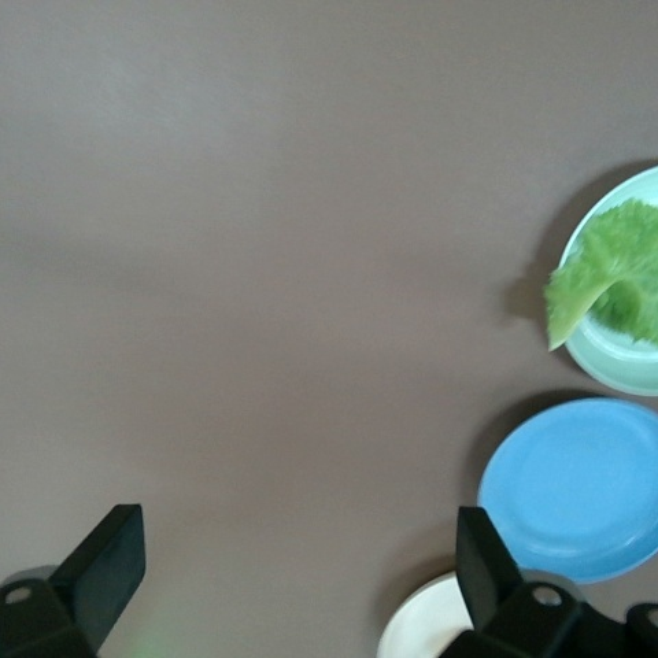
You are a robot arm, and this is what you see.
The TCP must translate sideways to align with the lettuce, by 27cm to the right.
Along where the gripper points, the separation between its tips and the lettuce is 29cm.
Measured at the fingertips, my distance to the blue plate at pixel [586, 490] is 45cm.
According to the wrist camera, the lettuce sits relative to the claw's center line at 9cm up.
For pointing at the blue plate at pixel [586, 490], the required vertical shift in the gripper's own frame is down.
